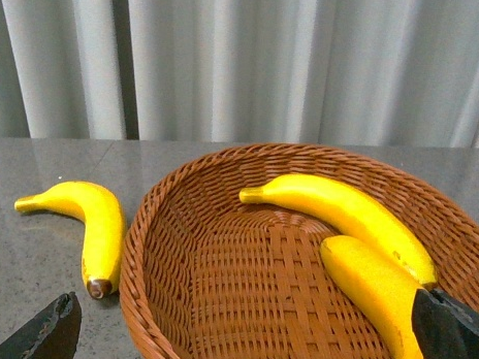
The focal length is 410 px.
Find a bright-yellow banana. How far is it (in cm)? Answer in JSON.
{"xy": [329, 199], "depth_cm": 38.5}
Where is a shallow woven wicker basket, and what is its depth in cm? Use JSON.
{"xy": [237, 320], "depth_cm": 29.5}
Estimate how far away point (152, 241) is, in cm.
30.4
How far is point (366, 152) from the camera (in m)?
0.626
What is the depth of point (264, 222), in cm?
40.7
